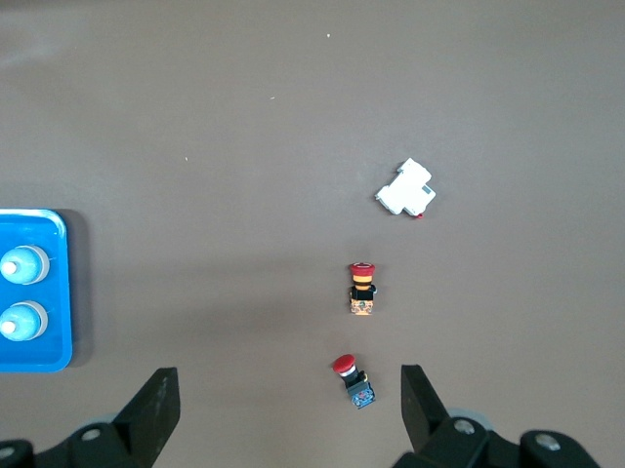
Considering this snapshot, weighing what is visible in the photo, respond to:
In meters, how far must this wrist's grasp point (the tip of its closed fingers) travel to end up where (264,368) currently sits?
0.490

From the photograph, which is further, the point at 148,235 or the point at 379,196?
the point at 148,235

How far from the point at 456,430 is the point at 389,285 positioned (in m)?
0.509

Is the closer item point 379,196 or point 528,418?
point 379,196

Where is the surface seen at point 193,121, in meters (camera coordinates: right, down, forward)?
(-0.191, -0.181, 0.596)

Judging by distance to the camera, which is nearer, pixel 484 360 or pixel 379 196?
pixel 379 196

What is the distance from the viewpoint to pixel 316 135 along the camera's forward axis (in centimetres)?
59.1

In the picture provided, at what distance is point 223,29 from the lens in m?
0.584

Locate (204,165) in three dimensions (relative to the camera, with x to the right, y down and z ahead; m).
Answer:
(-0.175, -0.112, 0.600)

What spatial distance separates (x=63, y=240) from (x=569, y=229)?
792mm

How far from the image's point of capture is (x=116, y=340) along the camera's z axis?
628mm

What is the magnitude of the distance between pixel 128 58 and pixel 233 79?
0.563ft

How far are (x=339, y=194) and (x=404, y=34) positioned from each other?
0.866ft

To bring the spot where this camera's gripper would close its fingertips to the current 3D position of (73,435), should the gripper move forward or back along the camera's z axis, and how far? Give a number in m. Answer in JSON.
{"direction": "back", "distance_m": 0.060}

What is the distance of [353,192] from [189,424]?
18.69 inches

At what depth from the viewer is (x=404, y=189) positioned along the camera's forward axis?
1.831 ft

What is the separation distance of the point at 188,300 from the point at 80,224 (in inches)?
8.56

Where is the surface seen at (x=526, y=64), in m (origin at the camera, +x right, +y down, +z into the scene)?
(0.324, -0.261, 0.571)

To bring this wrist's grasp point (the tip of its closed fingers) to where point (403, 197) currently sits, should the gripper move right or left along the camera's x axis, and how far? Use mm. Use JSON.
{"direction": "right", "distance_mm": 142}

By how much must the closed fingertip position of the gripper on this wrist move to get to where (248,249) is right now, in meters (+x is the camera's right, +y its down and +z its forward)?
(-0.095, -0.038, 0.443)

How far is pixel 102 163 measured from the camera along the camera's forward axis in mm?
605

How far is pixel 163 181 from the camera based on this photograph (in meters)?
0.604

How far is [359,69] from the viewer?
581 mm

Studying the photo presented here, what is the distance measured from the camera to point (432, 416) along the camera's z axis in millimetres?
114

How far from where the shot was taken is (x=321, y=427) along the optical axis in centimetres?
62.6
